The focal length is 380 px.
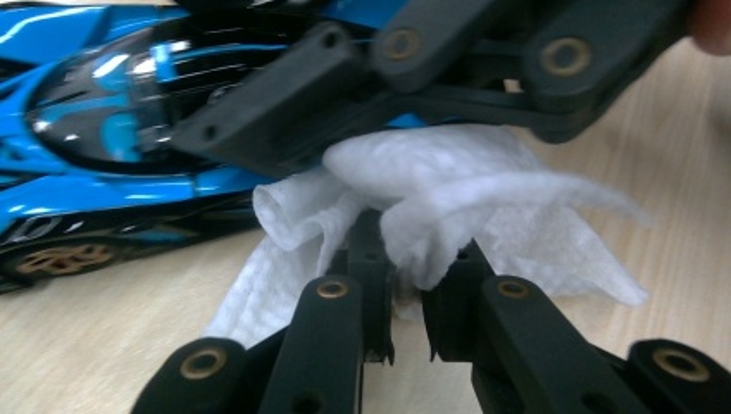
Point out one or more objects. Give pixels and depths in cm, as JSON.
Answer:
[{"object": "car", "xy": [104, 130], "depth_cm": 8.6}, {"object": "crumpled white wipe", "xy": [449, 185], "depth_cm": 6.7}]

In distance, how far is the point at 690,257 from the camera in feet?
0.462

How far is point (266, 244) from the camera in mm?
93

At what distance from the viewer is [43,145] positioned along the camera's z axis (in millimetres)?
83

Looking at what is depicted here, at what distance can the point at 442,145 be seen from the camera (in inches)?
2.61

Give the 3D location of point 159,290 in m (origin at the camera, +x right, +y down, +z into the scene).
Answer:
(-0.054, 0.022, 0.097)

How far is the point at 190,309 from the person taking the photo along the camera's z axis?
0.319 ft

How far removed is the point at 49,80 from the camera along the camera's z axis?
3.51 inches

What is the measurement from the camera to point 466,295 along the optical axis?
0.226 feet

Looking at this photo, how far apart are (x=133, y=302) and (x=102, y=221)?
0.087 feet

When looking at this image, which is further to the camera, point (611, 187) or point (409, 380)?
point (611, 187)

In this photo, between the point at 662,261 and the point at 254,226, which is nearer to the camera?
the point at 254,226

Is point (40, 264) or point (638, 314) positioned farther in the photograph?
point (638, 314)

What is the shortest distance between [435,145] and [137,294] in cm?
8.4

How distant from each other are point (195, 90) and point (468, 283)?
0.236 feet

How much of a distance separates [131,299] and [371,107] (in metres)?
0.080

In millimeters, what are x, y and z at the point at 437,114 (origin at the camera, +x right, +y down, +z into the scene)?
(12, -16, 63)

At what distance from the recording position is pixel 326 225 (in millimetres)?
81
